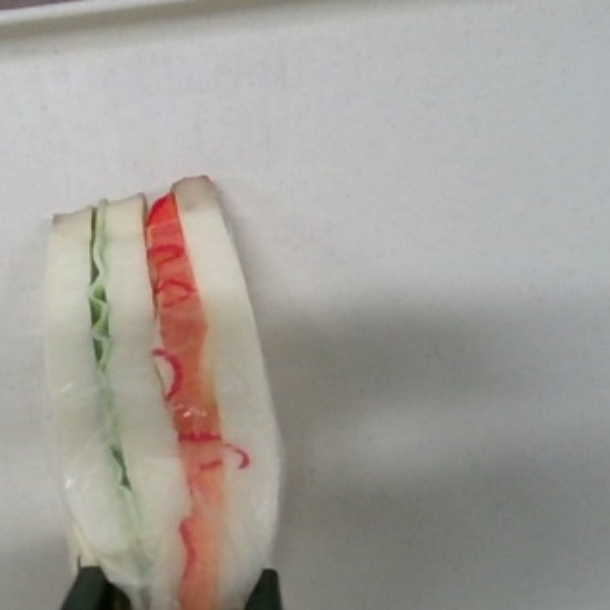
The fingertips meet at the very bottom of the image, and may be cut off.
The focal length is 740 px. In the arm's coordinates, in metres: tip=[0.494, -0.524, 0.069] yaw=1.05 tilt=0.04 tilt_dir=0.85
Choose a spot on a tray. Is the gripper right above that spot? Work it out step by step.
Tray: at (536, 284)
Spot straight below the gripper: (181, 607)
Error right in the image ≈ 0.105 m
Error up in the image ≈ 0.066 m
Image right, in the arm's axes = (cos(yaw), sin(yaw)) = (cos(1.05), sin(1.05)) = (0.498, 0.867)
Image up, in the arm's axes = (-sin(yaw), cos(yaw)) = (-0.867, 0.498)
Move = error right * image right + error up * image up = 0.105 * (0.498, 0.867) + 0.066 * (-0.867, 0.498) = (-0.005, 0.124) m
Goal = tip + move = (0.494, -0.524) + (-0.005, 0.124) = (0.489, -0.400) m
Distance to move = sqrt((-0.005)^2 + 0.124^2) = 0.124 m
Lined up (within 0.02 m)? 0.124 >= 0.02, so no
